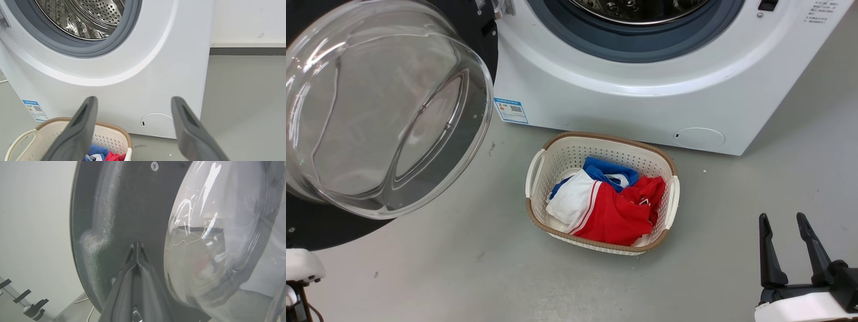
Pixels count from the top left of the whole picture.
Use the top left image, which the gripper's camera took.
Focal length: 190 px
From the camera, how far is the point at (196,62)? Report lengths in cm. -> about 40.6 cm
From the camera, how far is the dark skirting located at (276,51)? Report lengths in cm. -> about 94.7 cm
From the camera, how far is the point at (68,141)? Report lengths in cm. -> about 7.7 cm
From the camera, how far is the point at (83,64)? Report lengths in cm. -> about 49.7 cm
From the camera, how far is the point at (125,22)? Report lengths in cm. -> about 40.8 cm
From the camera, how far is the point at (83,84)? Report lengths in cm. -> about 52.0 cm
